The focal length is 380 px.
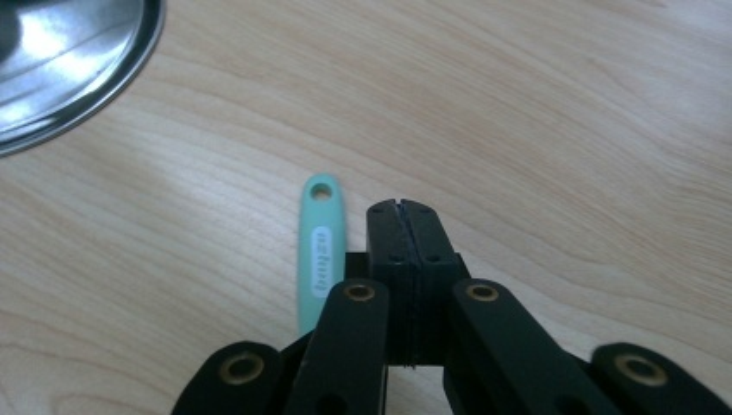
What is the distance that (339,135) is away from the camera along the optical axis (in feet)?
0.510

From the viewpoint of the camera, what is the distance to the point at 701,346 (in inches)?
5.15

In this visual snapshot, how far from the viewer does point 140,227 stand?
0.449 ft

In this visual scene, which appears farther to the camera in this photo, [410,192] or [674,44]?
[674,44]

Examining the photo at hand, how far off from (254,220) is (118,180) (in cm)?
5.6

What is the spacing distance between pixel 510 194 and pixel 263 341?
10.7 centimetres

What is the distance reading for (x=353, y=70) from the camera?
168mm

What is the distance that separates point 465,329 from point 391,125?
0.109 meters

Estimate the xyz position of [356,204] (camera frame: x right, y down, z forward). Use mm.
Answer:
(-3, -1, 144)

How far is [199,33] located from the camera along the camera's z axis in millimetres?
172

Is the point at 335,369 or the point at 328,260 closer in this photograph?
the point at 335,369

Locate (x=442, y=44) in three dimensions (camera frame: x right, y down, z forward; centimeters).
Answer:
(3.7, -7.8, 17.6)

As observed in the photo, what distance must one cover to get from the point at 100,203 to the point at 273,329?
0.268 feet

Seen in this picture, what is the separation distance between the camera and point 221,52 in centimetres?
16.8

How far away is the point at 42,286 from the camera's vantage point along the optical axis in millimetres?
128

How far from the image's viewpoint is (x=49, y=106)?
149 mm

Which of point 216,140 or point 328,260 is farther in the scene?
point 216,140

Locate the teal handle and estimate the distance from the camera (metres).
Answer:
(320,251), 0.133 metres
